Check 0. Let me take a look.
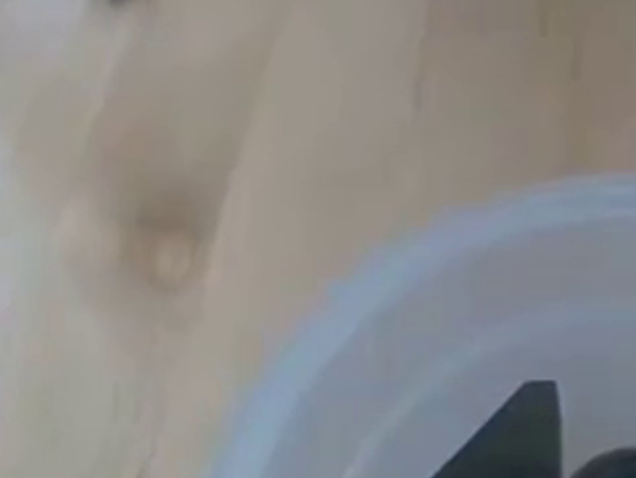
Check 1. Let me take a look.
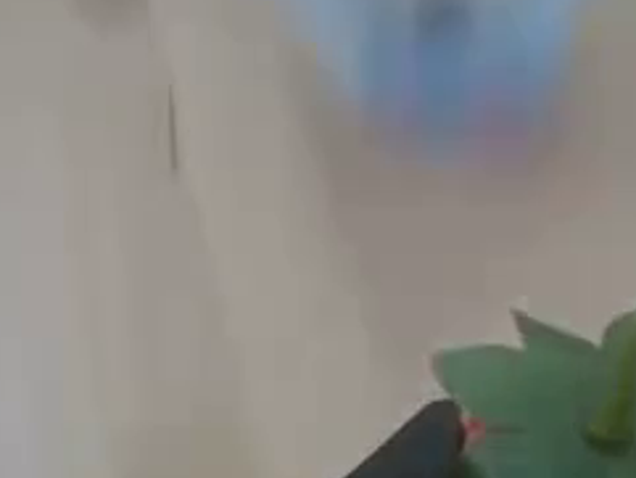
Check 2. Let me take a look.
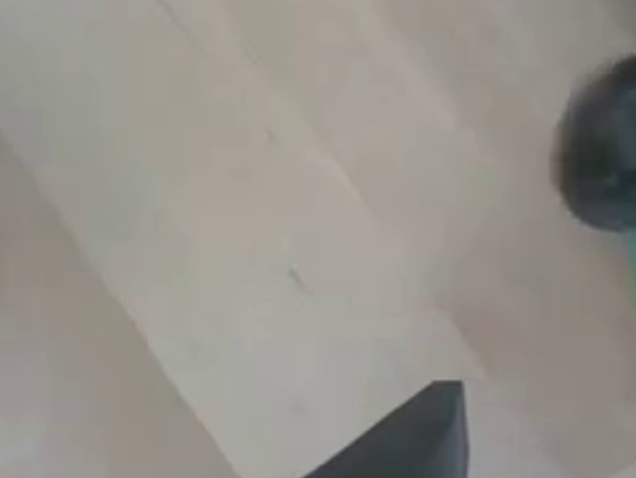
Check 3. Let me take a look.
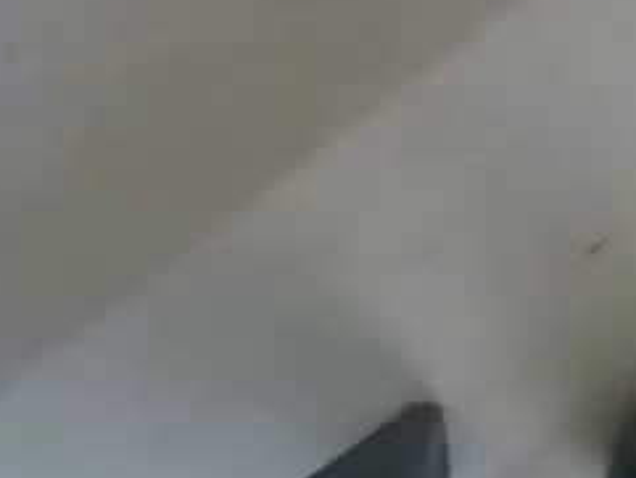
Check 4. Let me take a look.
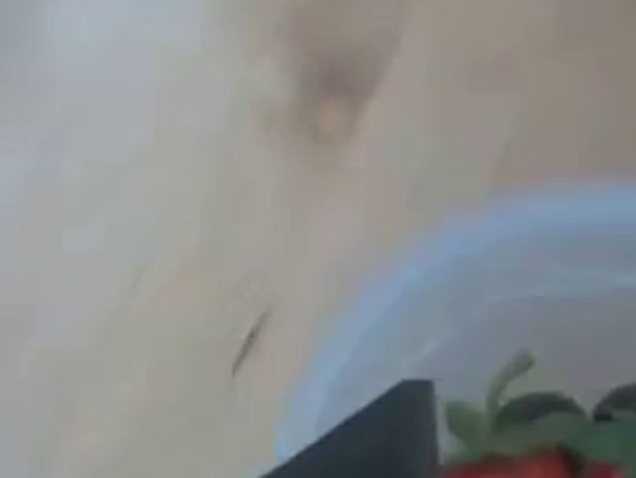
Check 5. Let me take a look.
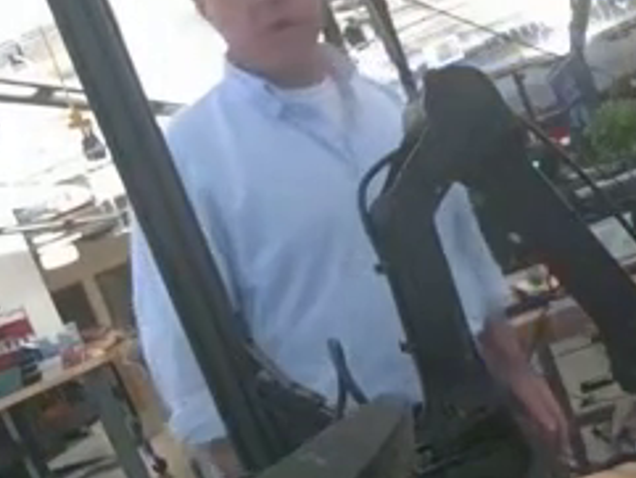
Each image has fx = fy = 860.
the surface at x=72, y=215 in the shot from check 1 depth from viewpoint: 34.9 centimetres
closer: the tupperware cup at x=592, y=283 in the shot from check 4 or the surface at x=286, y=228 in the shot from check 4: The tupperware cup at x=592, y=283 in the shot from check 4
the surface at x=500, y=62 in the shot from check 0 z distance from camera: 25.0 centimetres
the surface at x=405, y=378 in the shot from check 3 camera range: 9.1 centimetres
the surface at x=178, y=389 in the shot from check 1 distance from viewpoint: 30.3 centimetres
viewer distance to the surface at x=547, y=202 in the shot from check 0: 11.6 centimetres
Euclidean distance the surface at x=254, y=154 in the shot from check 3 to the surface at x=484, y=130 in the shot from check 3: 2.2 centimetres
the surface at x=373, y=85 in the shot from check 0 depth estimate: 25.7 centimetres
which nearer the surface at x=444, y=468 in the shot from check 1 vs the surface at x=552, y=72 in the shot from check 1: The surface at x=444, y=468 in the shot from check 1
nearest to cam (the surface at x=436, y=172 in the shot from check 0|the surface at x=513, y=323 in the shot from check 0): The surface at x=513, y=323 in the shot from check 0
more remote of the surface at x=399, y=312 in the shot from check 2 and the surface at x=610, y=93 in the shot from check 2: The surface at x=399, y=312 in the shot from check 2
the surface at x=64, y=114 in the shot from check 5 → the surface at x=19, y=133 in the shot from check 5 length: 23.1 centimetres
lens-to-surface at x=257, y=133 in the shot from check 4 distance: 29.3 centimetres
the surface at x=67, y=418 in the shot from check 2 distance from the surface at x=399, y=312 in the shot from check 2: 6.5 centimetres
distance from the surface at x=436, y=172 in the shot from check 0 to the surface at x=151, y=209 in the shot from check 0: 7.8 centimetres
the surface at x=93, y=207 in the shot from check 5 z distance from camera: 487.4 centimetres
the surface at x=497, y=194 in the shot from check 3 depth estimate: 8.7 centimetres
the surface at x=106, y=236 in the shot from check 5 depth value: 481.5 centimetres
